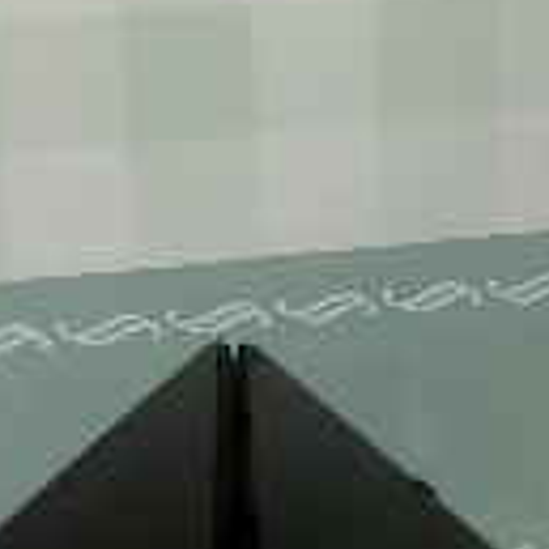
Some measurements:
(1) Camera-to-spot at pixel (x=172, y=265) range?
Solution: approx. 32.0 cm
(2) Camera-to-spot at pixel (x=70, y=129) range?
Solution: approx. 30.7 cm
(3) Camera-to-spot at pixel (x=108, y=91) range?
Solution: approx. 30.6 cm
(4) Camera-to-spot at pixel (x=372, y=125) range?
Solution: approx. 31.7 cm
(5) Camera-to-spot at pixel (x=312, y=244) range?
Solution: approx. 32.4 cm
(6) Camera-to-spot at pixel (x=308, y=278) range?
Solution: approx. 32.6 cm
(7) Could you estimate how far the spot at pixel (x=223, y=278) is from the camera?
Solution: approx. 32.3 cm
